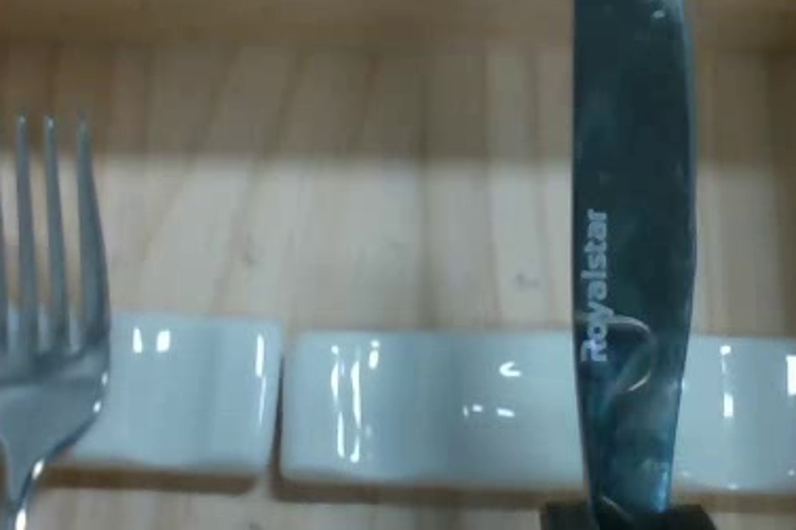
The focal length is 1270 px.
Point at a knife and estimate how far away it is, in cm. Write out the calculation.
Pixel: (626, 218)
Opposite edges: (573, 179), (695, 179)
Apparent size = 695 - 573 = 122 px
True size ~ 1.7 cm
Distance = focal length * true size / apparent size = 1270 * 1.7 / 122 = 17.7 cm
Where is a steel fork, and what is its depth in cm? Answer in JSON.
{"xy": [24, 387], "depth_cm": 24.9}
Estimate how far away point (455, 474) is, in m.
0.249
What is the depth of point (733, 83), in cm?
28.7
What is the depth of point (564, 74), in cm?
28.8
